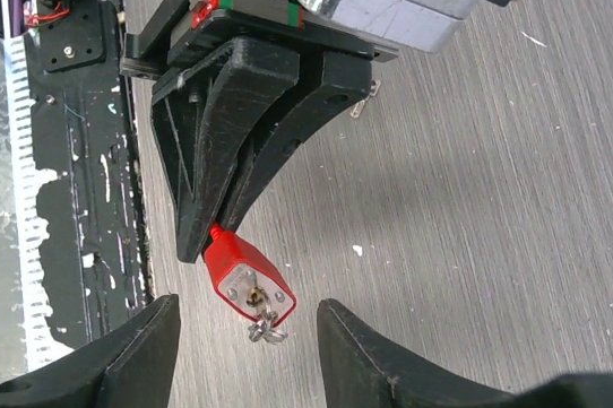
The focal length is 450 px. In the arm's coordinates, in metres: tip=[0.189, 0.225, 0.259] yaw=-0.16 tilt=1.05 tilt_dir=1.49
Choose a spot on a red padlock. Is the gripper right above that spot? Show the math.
Red padlock: at (243, 276)
Spot straight below the gripper: (254, 309)
Error right in the image ≈ -0.003 m
Error up in the image ≈ 0.013 m
Image right, in the arm's axes = (cos(yaw), sin(yaw)) = (cos(-0.16), sin(-0.16)) = (0.987, -0.159)
Image up, in the arm's axes = (-sin(yaw), cos(yaw)) = (0.159, 0.987)
Move = error right · image right + error up · image up = -0.003 · (0.987, -0.159) + 0.013 · (0.159, 0.987) = (-0.001, 0.013) m
Goal = tip + move = (0.189, 0.225) + (-0.001, 0.013) = (0.188, 0.238) m
Distance to move = √((-0.001)² + 0.013²) = 0.013 m
Lined up (within 0.02 m)? 0.013 < 0.02, so yes
